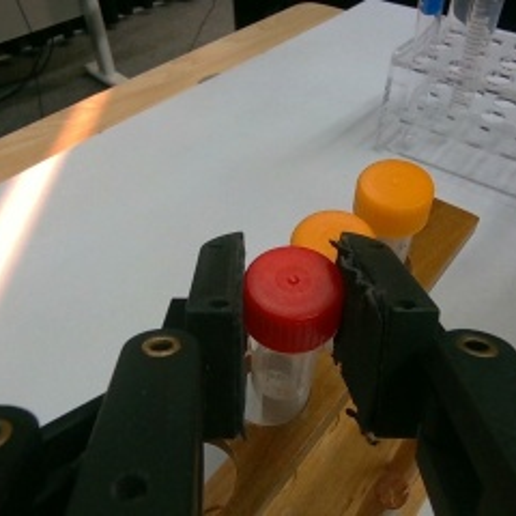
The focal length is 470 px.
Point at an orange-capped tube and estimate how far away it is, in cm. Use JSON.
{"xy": [394, 188], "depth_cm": 12.6}
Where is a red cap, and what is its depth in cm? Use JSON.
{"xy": [293, 280], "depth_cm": 8.8}
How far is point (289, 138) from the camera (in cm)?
37.0
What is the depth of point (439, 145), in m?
0.32
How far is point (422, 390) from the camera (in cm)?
6.8
